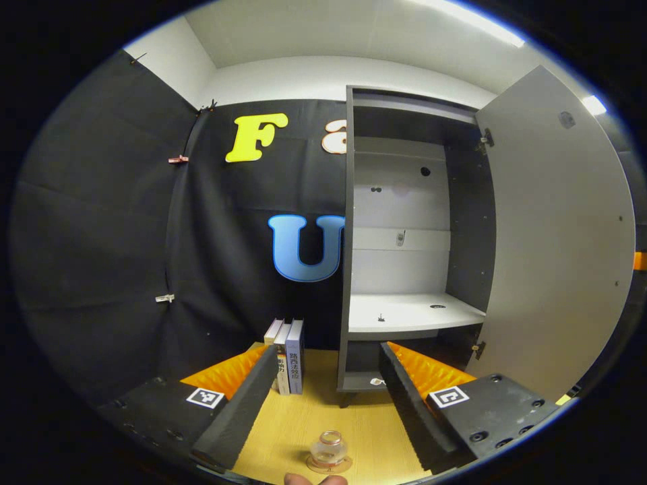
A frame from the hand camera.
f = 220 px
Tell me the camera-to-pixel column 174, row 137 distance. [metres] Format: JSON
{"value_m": 0.745}

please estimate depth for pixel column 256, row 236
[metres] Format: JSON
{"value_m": 0.862}

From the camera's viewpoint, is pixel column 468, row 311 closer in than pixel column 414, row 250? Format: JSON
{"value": true}

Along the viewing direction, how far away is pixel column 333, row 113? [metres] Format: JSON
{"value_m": 0.888}

